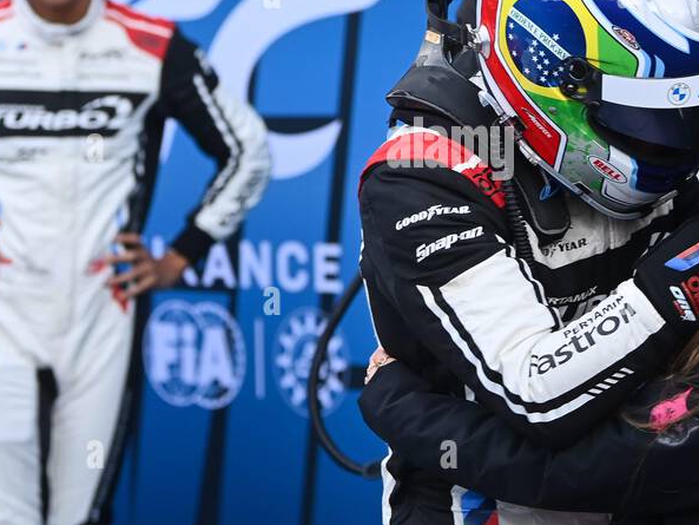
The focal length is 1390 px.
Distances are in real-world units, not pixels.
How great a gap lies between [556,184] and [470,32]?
0.83ft

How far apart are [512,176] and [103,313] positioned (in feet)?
8.49

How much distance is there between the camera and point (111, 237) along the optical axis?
4291mm

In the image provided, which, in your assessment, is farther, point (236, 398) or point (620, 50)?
point (236, 398)

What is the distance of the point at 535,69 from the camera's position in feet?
5.97

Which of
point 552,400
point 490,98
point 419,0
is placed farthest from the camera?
point 419,0

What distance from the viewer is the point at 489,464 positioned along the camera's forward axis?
1702 mm

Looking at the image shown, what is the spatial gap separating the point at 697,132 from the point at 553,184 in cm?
24

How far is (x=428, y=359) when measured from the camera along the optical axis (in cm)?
190

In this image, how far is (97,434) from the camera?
426cm

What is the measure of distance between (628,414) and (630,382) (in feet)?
0.15

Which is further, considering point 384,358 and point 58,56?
point 58,56

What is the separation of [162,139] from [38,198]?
41 centimetres

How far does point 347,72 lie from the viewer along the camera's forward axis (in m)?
4.10

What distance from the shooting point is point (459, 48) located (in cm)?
202

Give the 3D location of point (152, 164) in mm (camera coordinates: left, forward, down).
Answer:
(605, 4328, -303)

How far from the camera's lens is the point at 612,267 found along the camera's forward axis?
1962 millimetres

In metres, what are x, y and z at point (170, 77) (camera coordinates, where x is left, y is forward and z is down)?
(0.54, 4.26, -0.56)

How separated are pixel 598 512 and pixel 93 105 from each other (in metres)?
2.85

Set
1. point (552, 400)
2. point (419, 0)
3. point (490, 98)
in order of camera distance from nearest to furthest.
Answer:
point (552, 400)
point (490, 98)
point (419, 0)

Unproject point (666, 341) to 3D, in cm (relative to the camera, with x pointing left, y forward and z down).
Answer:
(-38, 163, 9)

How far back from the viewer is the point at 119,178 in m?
4.27

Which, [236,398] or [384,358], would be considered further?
[236,398]
